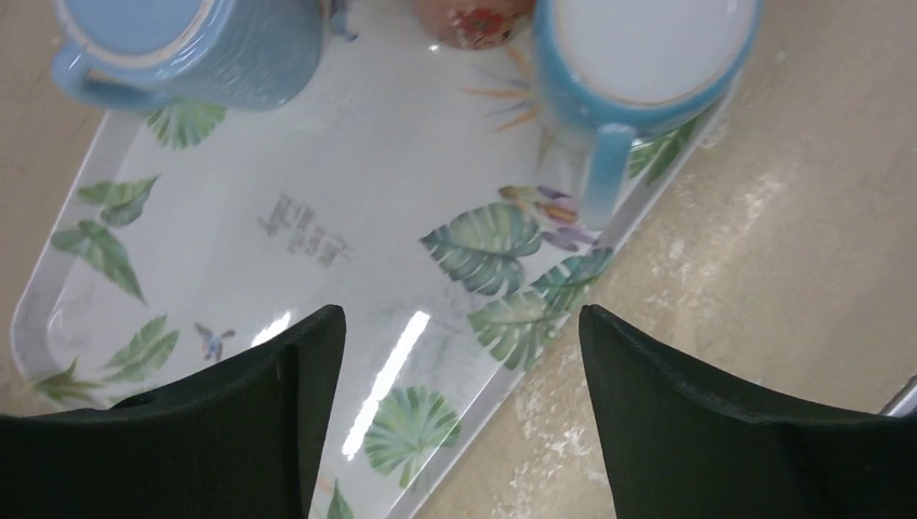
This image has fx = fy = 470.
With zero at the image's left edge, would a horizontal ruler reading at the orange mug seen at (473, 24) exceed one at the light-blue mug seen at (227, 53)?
Yes.
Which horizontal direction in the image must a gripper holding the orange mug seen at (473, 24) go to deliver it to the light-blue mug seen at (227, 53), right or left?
Left.
